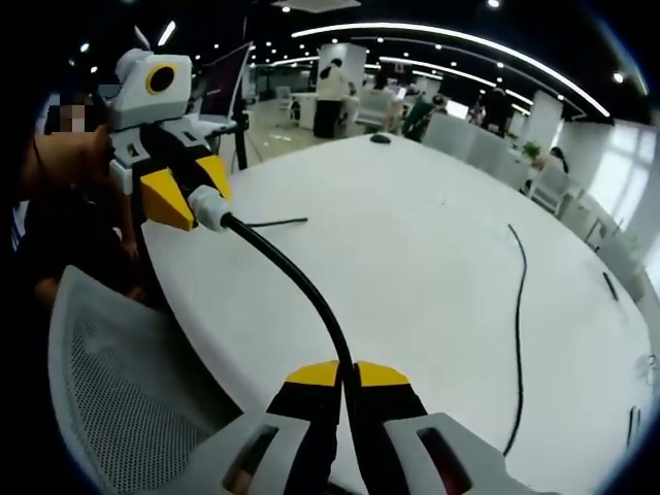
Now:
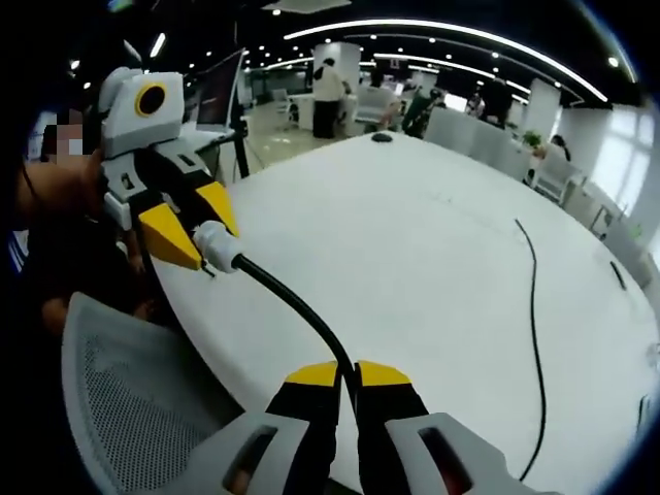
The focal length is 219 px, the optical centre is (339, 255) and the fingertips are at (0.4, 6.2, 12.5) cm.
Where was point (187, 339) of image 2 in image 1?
[177, 325]
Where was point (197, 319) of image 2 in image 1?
[189, 308]
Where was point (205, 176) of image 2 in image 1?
[205, 150]
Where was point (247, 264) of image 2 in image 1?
[236, 222]
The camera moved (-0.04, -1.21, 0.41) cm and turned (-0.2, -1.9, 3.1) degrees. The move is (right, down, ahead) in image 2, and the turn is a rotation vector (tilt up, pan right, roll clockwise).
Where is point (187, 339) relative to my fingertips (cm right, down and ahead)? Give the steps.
In image 1: (177, 325)
Lens distortion: too large to triangulate
Depth: about 24.2 cm
Right of the camera: about -22.0 cm
Down from the camera: about 12.2 cm
From the fingertips = (right, down, depth) - fingertips = (-22.0, 12.2, 24.2) - (0.4, 6.2, 12.5) = (-22.4, 6.0, 11.7) cm
Would closing now pinch that exact spot? no
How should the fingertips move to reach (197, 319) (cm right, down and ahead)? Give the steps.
In image 1: (189, 308)
Lens distortion: too large to triangulate
Depth: about 25.1 cm
Right of the camera: about -20.0 cm
Down from the camera: about 8.9 cm
From the fingertips = (right, down, depth) - fingertips = (-20.0, 8.9, 25.1) - (0.4, 6.2, 12.5) = (-20.4, 2.7, 12.6) cm
Would closing now pinch that exact spot? no
